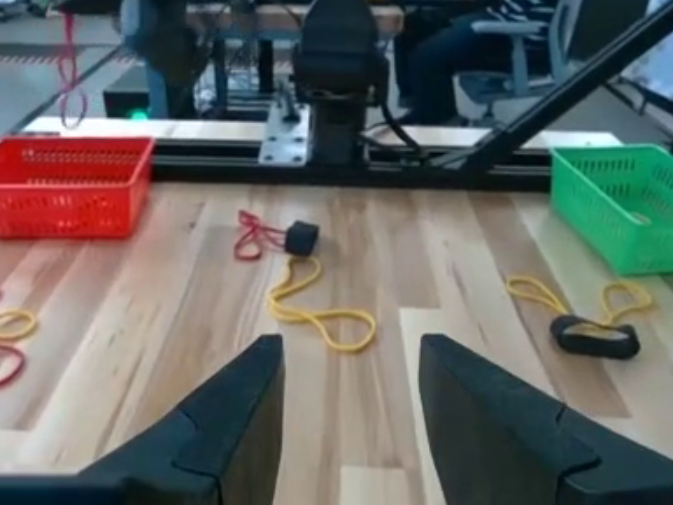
Operator: Test item: indicate whether the green basket located at (672, 239) is located left or right of the gripper.
Robot: right
Operator: Test item: indicate whether the red basket located at (67, 195) is located left or right of the gripper.
Robot: left
Operator: In gripper-forward terms, how far away is the green basket located at (672, 239) from the tips, in inches? Digits only.
Robot: 12.7
Operator: Report the depth value at the red basket located at (67, 195). Measure in inches. Digits only.
Robot: 18.6
